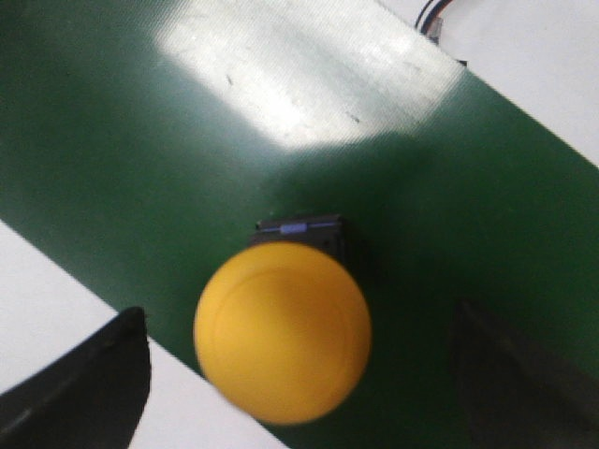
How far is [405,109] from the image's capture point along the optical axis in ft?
0.538

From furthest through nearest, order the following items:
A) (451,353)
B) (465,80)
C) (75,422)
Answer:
1. (465,80)
2. (451,353)
3. (75,422)

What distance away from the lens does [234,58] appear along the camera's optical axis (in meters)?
0.168

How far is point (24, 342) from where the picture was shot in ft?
0.865

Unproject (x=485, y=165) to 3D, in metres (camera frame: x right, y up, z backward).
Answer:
(0.066, 0.017, -0.163)

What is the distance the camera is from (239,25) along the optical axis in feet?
0.549

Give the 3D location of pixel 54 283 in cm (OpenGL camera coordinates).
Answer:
(-13.5, -3.9, -25.9)

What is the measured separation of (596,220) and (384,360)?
89 mm

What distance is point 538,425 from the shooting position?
79mm

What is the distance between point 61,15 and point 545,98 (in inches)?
8.48

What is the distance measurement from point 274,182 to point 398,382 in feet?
0.287

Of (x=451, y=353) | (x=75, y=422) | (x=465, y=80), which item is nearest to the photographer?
(x=75, y=422)

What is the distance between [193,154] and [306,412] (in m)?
0.107

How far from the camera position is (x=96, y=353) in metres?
0.090

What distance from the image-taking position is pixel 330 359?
0.324ft

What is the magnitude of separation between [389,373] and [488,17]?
0.567 ft

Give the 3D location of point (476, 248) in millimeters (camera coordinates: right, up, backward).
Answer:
(64, -12, -166)

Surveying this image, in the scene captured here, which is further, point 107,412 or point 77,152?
point 77,152

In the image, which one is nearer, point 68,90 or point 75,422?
point 75,422

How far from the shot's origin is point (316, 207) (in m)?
0.170

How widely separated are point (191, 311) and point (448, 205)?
0.104m

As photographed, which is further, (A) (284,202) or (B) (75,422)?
(A) (284,202)

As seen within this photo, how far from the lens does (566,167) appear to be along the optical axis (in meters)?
0.160
